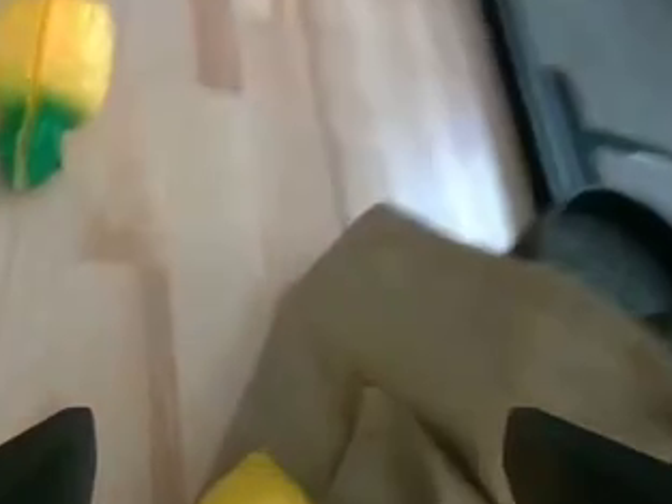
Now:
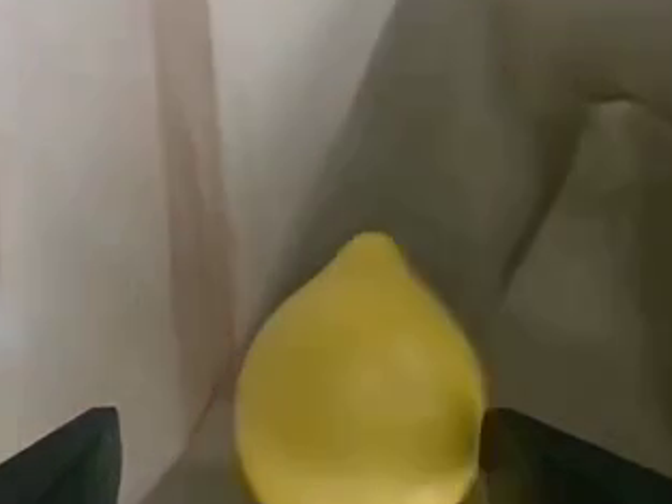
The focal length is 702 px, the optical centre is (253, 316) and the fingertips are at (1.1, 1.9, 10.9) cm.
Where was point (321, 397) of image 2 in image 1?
out of view
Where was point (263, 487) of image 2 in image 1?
out of view
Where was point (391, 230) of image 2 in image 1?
[269, 452]
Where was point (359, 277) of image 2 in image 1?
[256, 469]
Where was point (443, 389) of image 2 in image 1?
out of view
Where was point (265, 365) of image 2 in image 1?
out of view
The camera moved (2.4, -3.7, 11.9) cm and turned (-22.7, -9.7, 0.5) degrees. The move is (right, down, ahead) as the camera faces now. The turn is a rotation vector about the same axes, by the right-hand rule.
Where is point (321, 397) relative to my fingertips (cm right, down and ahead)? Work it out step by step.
In image 1: out of view, so can't triangulate
Depth by eye ≈ 11.3 cm
Right of the camera = (x - centre x) * depth / focal length = (321 - 253) * 11.3 / 702 = 1.1 cm
Down from the camera = (y - centre y) * depth / focal length = (397 - 316) * 11.3 / 702 = 1.3 cm
From the fingertips = (right, down, depth) - fingertips = (1.1, 1.3, 11.3) - (1.1, 1.9, 10.9) = (0.0, -0.6, 0.4) cm
Between the fingers? maybe
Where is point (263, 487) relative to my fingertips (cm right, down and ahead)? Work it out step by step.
In image 1: out of view, so can't triangulate
Depth by eye ≈ 12.0 cm
Right of the camera = (x - centre x) * depth / focal length = (263 - 253) * 12.0 / 702 = 0.2 cm
Down from the camera = (y - centre y) * depth / focal length = (487 - 316) * 12.0 / 702 = 2.9 cm
From the fingertips = (right, down, depth) - fingertips = (0.2, 2.9, 12.0) - (1.1, 1.9, 10.9) = (-0.9, 1.0, 1.1) cm
Between the fingers? maybe
